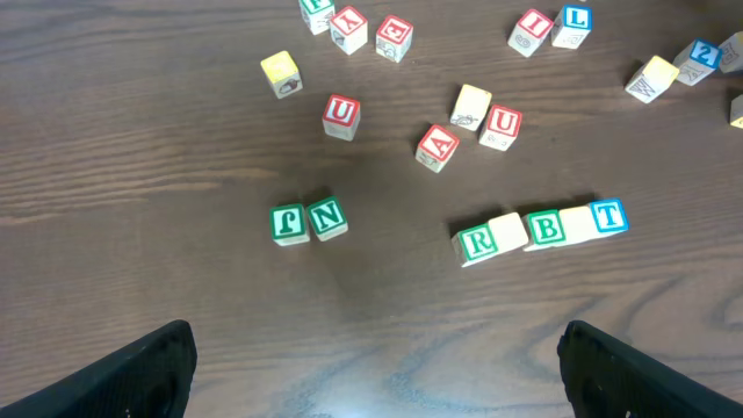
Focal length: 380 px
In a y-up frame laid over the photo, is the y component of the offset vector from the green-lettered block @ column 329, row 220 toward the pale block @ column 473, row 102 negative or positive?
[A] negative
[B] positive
[B] positive
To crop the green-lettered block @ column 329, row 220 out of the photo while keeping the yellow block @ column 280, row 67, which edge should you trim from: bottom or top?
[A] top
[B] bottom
[B] bottom
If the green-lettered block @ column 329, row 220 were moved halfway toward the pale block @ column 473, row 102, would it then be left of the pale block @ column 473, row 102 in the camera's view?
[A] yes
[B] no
[A] yes
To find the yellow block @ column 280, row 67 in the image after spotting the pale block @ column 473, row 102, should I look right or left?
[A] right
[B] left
[B] left
